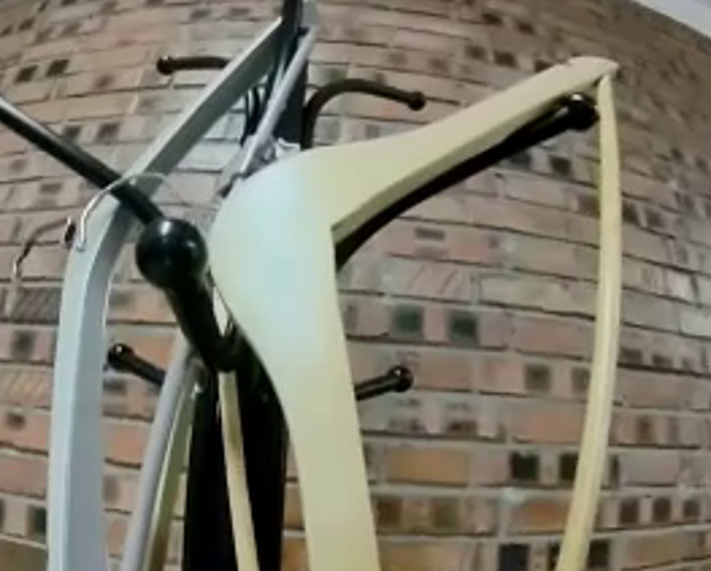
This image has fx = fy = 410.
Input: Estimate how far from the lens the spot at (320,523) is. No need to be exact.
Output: Somewhere near 0.11 m.
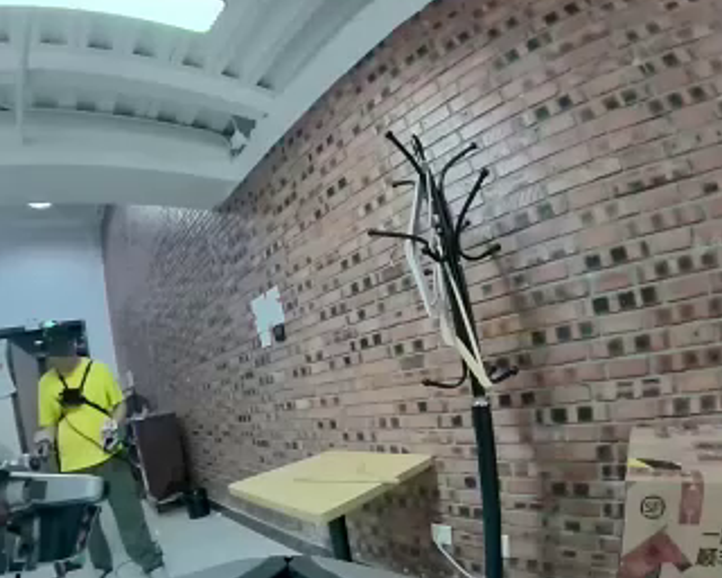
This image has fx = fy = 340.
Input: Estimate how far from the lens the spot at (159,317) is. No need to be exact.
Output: Somewhere near 3.47 m.
